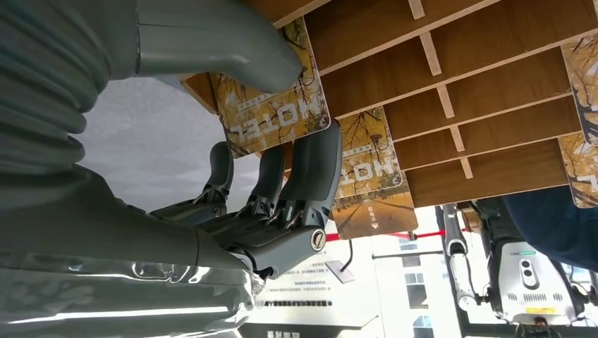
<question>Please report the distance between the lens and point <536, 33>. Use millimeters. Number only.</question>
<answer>112</answer>
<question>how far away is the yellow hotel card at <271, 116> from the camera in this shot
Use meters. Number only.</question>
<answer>0.138</answer>
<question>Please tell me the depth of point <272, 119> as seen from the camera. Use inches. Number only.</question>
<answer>5.4</answer>
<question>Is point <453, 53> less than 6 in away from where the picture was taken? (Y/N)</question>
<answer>Y</answer>
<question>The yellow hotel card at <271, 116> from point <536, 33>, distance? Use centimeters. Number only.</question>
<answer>10.7</answer>
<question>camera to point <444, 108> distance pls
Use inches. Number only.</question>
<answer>5.5</answer>
